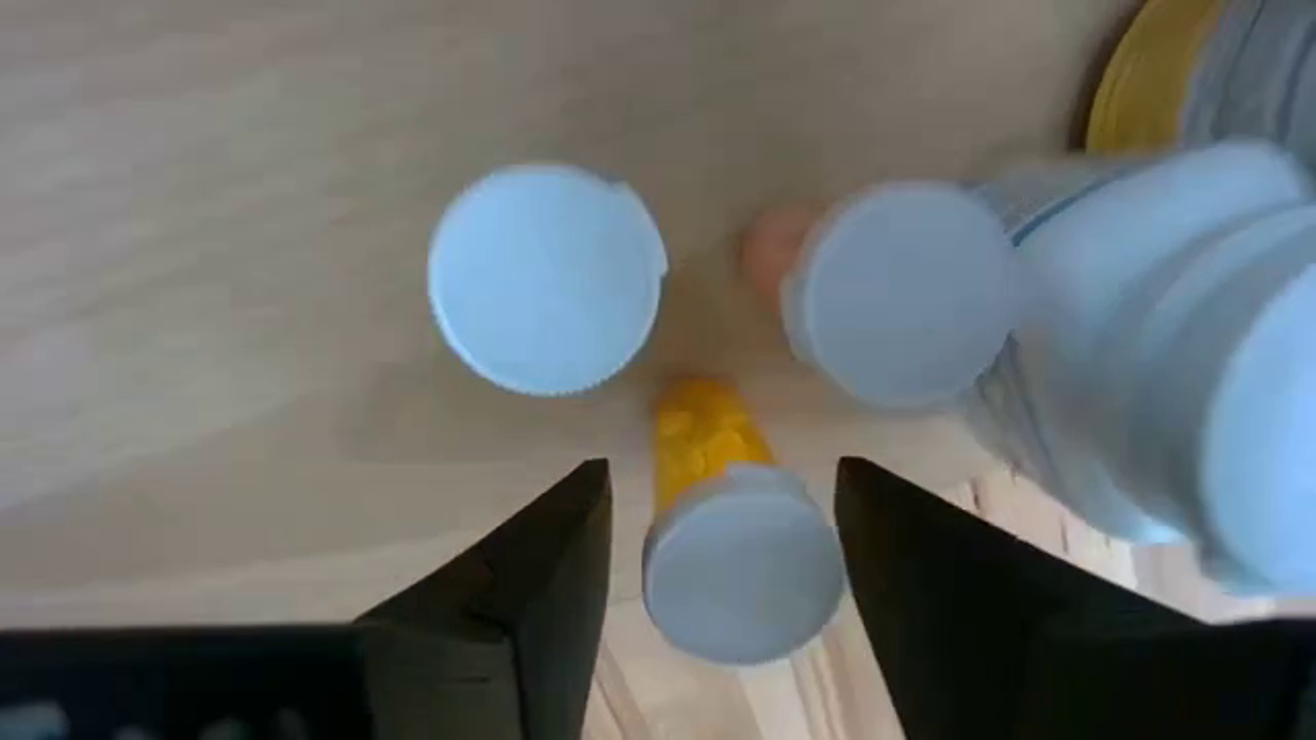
the white cap near (x=545, y=245) grip opening = 25 mm
